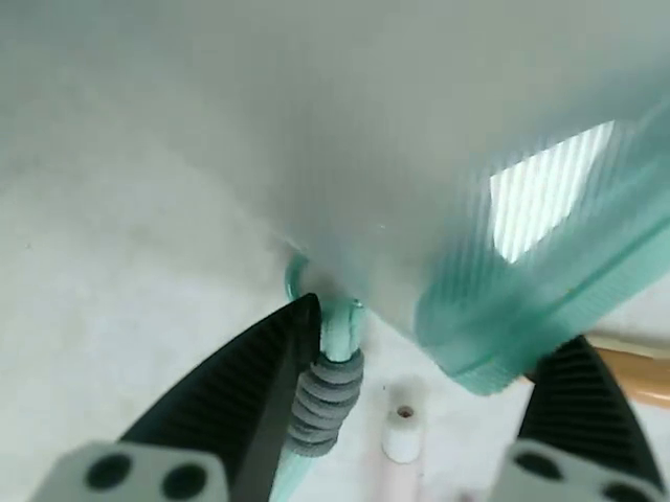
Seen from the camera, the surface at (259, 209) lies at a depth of 12.0 centimeters.
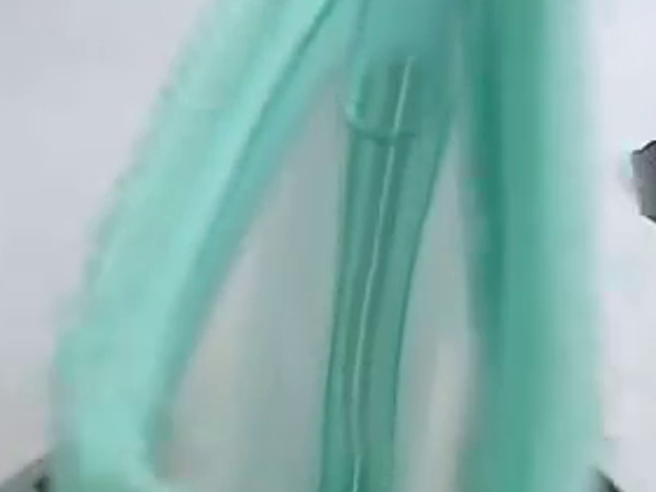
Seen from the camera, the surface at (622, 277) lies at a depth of 34.7 centimeters.
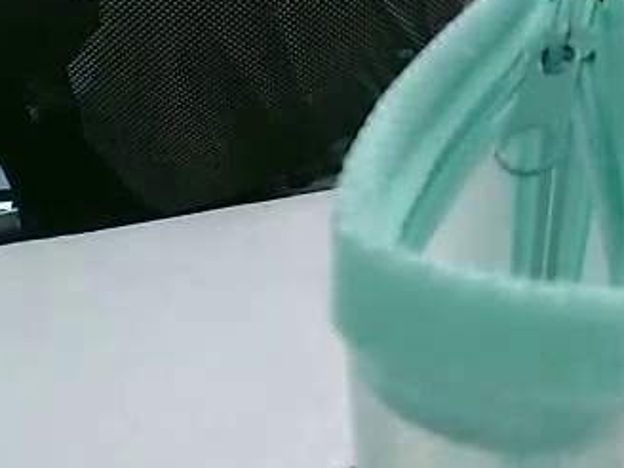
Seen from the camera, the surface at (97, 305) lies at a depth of 44.4 centimeters.
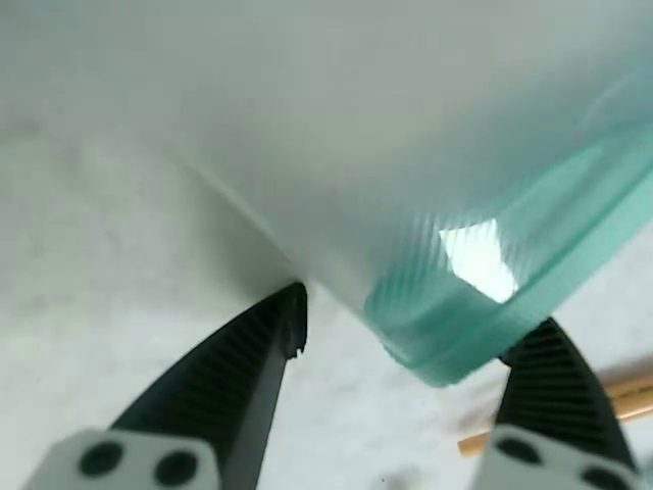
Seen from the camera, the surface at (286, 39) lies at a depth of 10.2 centimeters.
